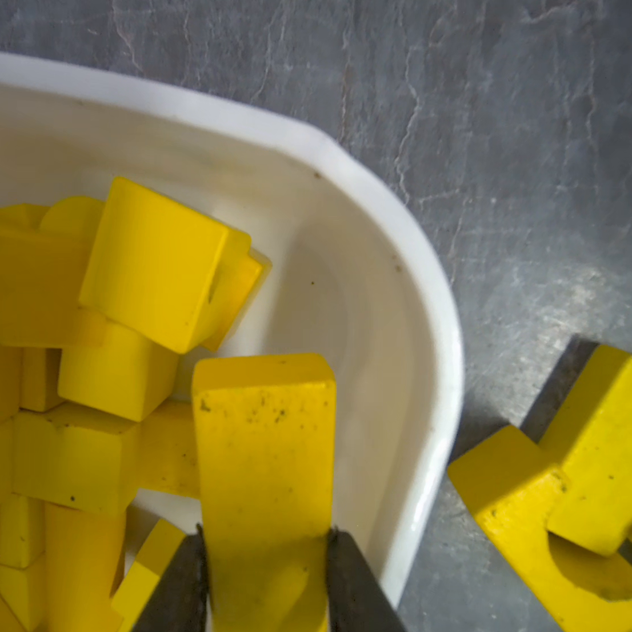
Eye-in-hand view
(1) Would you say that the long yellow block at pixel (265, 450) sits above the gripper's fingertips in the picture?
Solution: yes
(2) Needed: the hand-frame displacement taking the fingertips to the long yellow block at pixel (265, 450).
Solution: right 0.1 centimeters / up 3.5 centimeters / back 0.4 centimeters
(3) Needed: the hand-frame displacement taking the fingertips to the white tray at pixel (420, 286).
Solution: right 3.1 centimeters / up 6.3 centimeters / forward 0.8 centimeters
